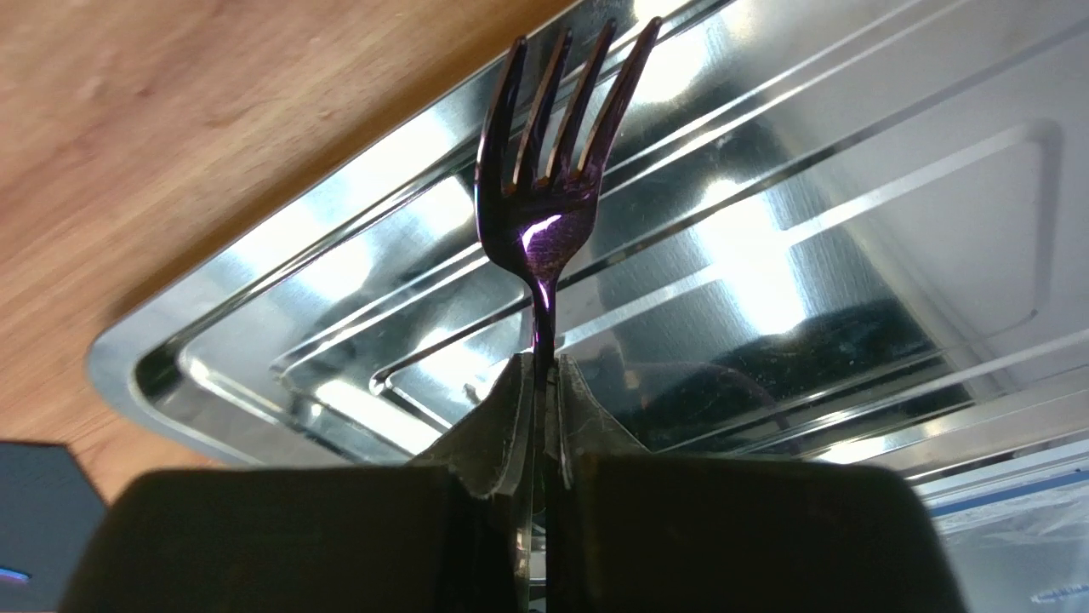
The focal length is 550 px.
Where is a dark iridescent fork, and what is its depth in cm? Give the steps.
Pixel: (538, 211)
Edge pixels: (475, 166), (596, 205)
Size in pixels = sqrt((596 - 475)^2 + (205 - 166)^2) = 127 px
Real size ≈ 2.6 cm
Depth = focal length * real size / size in pixels = 550 * 2.6 / 127 = 11.3 cm
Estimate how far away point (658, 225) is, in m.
0.147
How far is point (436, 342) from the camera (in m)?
0.174
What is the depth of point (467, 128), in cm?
12.0
